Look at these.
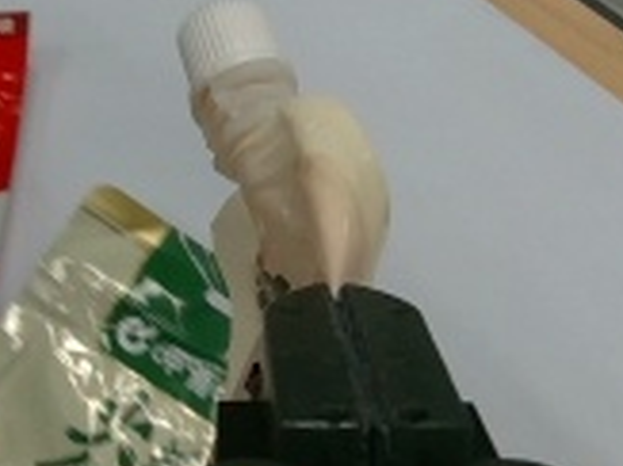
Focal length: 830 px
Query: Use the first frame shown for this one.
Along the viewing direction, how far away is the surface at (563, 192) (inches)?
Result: 15.5 inches
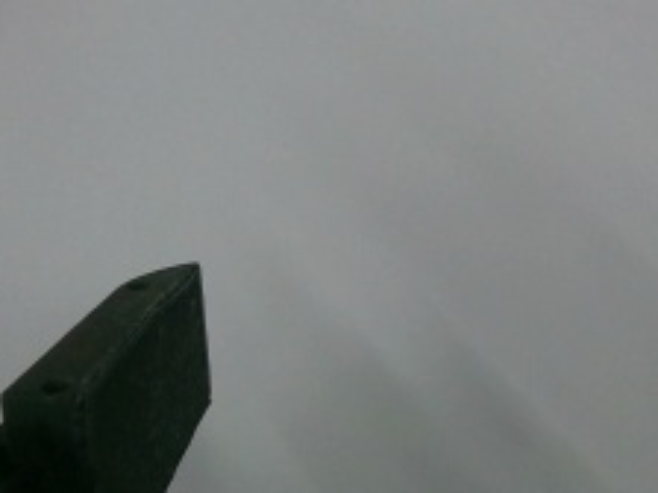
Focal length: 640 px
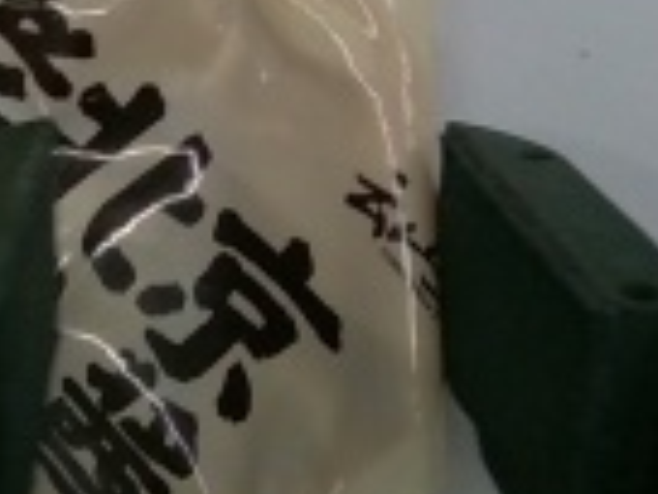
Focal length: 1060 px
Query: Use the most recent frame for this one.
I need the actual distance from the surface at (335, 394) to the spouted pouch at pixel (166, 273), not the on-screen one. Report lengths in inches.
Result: 0.7 inches
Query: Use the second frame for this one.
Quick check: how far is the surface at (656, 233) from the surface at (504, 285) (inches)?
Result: 1.9 inches
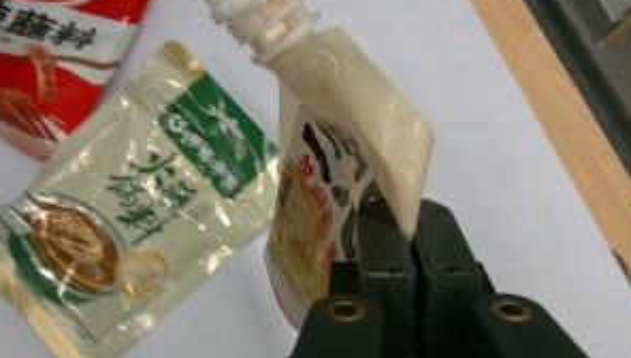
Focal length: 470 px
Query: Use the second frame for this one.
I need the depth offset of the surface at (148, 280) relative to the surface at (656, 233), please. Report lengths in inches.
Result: -2.6 inches
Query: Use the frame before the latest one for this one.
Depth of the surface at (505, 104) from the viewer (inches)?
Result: 4.9 inches
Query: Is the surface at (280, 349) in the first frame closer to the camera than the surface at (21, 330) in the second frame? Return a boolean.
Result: True
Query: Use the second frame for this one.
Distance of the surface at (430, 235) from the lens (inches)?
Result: 6.0 inches
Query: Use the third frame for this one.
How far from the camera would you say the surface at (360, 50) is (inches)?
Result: 3.9 inches
